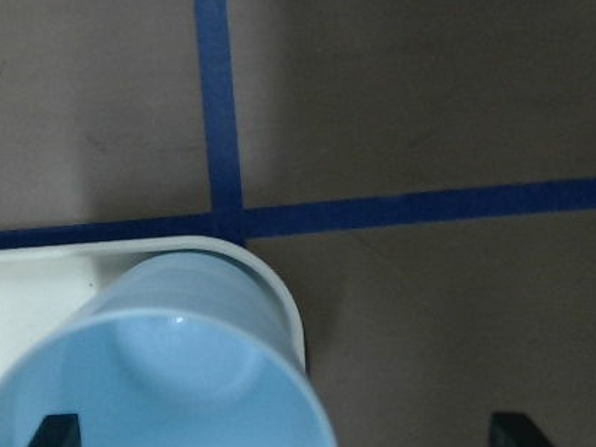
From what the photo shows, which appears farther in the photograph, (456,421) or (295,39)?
(456,421)

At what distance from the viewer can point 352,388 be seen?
230mm

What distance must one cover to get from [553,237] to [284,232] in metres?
0.086

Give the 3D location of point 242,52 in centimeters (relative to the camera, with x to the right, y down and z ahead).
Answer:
(-1.7, -5.2, 20.3)

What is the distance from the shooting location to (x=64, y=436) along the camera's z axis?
0.133 meters

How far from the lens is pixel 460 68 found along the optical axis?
0.210 metres

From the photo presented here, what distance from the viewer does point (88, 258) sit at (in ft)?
0.690

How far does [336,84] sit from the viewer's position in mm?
207

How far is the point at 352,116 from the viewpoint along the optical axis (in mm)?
210

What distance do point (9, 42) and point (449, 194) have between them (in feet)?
0.476

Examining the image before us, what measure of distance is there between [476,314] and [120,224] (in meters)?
0.120

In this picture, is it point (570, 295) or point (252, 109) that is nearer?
point (252, 109)

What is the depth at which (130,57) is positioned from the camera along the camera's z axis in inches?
7.89

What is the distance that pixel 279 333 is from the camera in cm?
18.0

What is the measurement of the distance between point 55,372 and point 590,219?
0.170 meters

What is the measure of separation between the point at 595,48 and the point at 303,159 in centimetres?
9.5

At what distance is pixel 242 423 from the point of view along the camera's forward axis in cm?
20.9

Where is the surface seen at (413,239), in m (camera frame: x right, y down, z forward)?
(0.037, 0.005, 0.220)

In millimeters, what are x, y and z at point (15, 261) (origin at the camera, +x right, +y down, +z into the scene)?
(-90, 12, 209)

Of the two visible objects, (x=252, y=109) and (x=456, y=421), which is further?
(x=456, y=421)

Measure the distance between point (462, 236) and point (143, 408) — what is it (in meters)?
0.116
